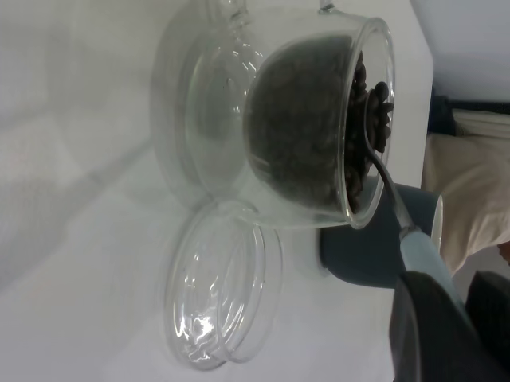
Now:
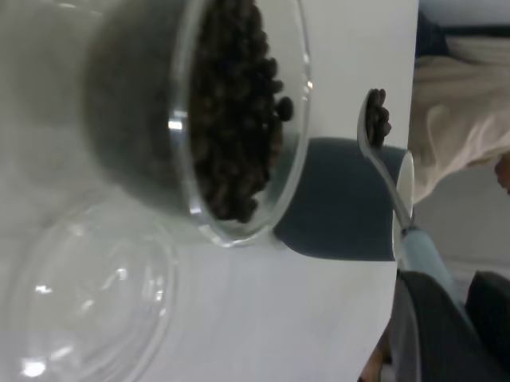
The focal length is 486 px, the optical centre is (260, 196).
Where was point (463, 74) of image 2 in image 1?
[469, 146]
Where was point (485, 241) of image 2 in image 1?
hidden
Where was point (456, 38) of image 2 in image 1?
[461, 112]
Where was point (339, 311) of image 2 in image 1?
[359, 349]
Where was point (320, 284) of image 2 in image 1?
[348, 318]
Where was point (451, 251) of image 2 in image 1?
hidden
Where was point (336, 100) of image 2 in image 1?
hidden
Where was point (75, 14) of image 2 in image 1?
[225, 62]
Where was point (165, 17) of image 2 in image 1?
[331, 65]
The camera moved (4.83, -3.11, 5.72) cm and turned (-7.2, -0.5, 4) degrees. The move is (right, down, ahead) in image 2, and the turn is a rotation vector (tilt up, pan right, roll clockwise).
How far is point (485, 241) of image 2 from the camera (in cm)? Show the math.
Same point in image 1: hidden, so can't triangulate
Estimated depth ~ 163.3 cm
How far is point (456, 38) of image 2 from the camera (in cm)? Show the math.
Same point in image 1: (461, 112)
Lens distortion: small
Corrected for the turn = (461, 112) rotated by (7.2, 0.5, -4) degrees = (464, 32)
Disparity in x = 464 - 456 = 8 px, too small to triangulate
Estimated depth ~ 113.5 cm
